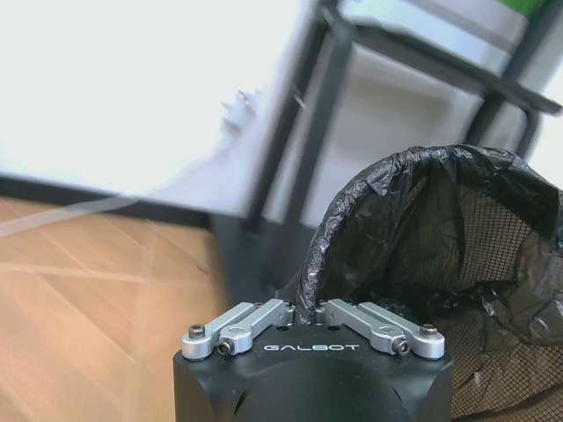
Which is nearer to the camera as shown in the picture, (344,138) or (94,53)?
(94,53)

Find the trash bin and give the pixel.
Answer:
[440,229]

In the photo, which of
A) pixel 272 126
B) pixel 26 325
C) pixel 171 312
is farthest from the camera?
pixel 272 126

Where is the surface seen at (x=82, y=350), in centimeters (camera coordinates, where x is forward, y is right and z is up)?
(54.5, -31.8, -21.8)

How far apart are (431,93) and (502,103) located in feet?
0.563

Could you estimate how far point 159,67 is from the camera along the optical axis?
74.0cm

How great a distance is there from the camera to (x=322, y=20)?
0.634m

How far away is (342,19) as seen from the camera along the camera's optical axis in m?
0.574

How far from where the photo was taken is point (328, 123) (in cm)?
59.7

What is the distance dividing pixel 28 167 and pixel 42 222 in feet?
0.436

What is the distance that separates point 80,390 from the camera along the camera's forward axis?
1.615ft

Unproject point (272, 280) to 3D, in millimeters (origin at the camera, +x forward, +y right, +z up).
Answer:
(681, -20, -130)

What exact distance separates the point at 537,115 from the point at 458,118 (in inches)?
9.42

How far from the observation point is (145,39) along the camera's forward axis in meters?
0.709

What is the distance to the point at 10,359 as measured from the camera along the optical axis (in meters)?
0.497

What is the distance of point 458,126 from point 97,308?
101.6 cm

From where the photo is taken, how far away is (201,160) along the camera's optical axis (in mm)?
865

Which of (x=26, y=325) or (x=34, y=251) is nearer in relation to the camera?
(x=26, y=325)
